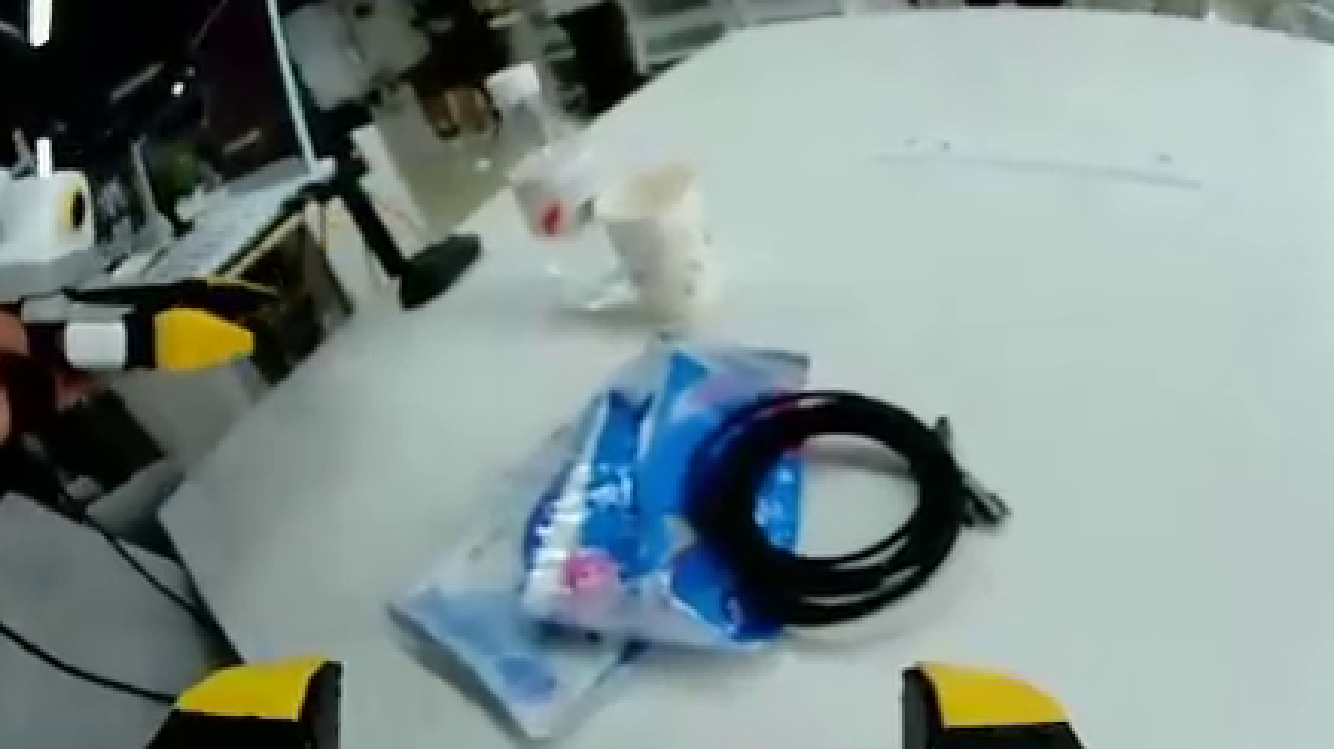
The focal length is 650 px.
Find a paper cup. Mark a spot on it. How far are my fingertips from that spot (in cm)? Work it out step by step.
Where the fingertips would meet: at (655, 629), depth ≈ 12.8 cm
Paper cup: at (668, 272), depth ≈ 39.1 cm
Forward = object depth - fingertip depth = 39.1 - 12.8 = 26.3 cm
Right of the fingertips ≈ 2.9 cm
Down from the fingertips ≈ -11.2 cm
Distance = sqrt(forward^2 + right^2 + down^2) = sqrt(26.3^2 + 2.9^2 + (-11.2)^2) = 28.7 cm
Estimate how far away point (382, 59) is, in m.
4.147
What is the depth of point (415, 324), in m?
0.564
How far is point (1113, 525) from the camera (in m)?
0.192
